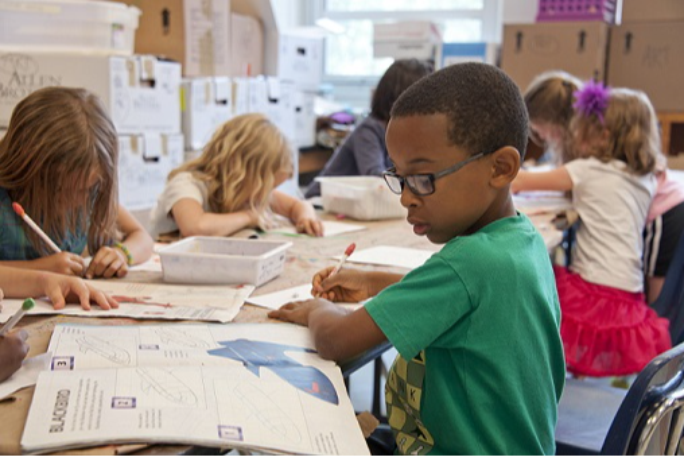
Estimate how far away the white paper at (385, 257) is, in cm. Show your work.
Endpoints: (353, 253), (426, 260)
Physical size ≈ 16.1 cm
Apparent size = √((426 - 353)² + (260 - 253)²) = 73 px
Focal length ≈ 750 px
Distance from the camera = focal length · physical size / apparent size = 750 · 16.1 / 73 = 165.4 cm
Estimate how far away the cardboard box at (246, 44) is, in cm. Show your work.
Endpoints: (246, 15), (246, 76)
Physical size ≈ 30.1 cm
Apparent size = 76 - 15 = 61 px
Distance from the camera = focal length · physical size / apparent size = 750 · 30.1 / 61 = 370.1 cm
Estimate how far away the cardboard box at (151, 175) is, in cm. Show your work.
Endpoints: (148, 132), (148, 209)
Physical size ≈ 28.8 cm
Apparent size = 209 - 132 = 77 px
Distance from the camera = focal length · physical size / apparent size = 750 · 28.8 / 77 = 280.5 cm
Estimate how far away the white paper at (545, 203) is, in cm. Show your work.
Endpoints: (514, 203), (571, 201)
Physical size ≈ 19.1 cm
Apparent size = √((571 - 514)² + (203 - 201)²) = 57 px
Distance from the camera = focal length · physical size / apparent size = 750 · 19.1 / 57 = 251.3 cm
